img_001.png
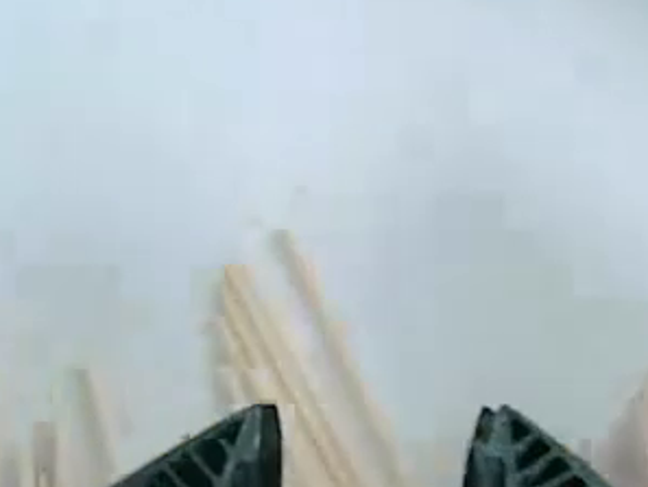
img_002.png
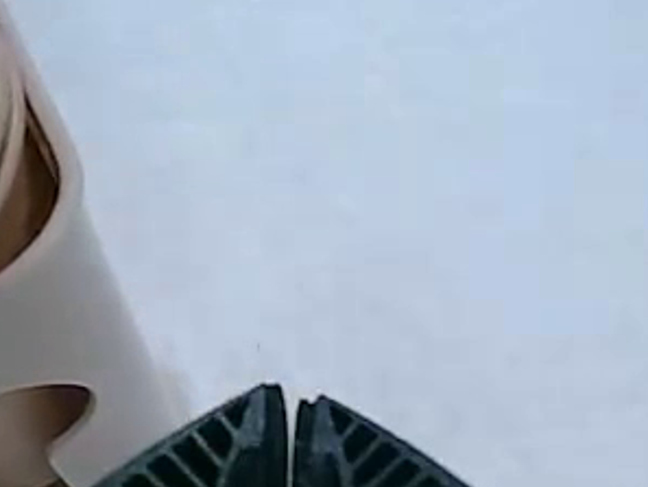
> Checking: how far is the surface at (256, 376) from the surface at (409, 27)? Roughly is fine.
0.15 m
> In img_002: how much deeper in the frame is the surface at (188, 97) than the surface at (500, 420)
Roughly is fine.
0.08 m
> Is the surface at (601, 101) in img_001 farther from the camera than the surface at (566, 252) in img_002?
Yes
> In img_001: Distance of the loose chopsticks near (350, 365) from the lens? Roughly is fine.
0.33 m
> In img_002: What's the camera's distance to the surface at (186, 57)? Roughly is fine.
0.37 m
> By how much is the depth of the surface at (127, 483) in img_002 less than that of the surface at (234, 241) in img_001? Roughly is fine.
0.25 m
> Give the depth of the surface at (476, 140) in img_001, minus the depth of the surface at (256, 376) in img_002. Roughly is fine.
0.09 m
